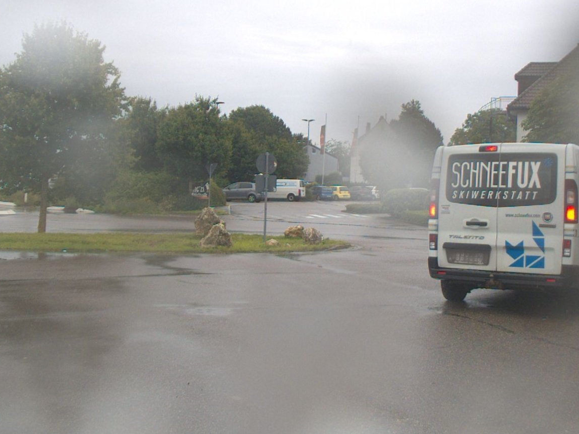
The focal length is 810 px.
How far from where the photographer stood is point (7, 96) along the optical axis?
20.9 meters

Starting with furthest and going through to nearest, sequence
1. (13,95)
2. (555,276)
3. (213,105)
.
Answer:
1. (213,105)
2. (13,95)
3. (555,276)

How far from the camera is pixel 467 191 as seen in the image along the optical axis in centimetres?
975

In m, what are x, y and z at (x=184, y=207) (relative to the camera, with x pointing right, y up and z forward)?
(-6.23, 0.55, 47.83)

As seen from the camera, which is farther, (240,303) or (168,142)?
(168,142)

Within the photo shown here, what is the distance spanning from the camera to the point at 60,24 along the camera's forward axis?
70.2 feet

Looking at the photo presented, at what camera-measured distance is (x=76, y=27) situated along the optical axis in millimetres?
22040

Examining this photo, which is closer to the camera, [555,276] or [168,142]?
[555,276]

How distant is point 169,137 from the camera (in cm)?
4659

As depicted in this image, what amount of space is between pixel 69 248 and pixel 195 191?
31.2 m

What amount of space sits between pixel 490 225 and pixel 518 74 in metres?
50.9

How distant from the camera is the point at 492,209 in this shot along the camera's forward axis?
31.7 ft

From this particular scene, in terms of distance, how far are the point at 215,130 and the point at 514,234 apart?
3860 cm

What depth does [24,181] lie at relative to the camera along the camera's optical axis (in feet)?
69.5

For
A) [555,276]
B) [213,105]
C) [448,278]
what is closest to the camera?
[555,276]

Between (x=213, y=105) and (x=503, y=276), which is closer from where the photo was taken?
(x=503, y=276)

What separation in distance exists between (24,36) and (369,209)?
28120 mm

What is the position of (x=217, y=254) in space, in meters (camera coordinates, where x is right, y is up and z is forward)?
(-1.55, -0.77, 17.47)

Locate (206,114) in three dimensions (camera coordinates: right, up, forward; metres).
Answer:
(-5.00, 5.88, 48.30)

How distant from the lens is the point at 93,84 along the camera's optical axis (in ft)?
67.2

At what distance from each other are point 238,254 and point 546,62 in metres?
45.8

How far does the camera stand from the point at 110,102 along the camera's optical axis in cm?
2135

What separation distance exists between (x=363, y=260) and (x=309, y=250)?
7.51 ft
